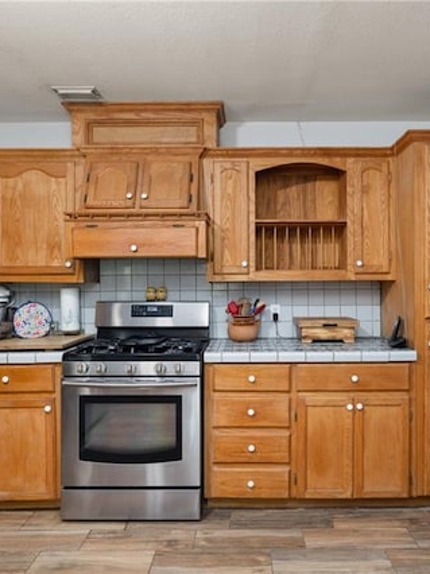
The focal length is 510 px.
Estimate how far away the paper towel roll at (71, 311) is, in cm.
331.4
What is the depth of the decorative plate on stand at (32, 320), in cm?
326.4
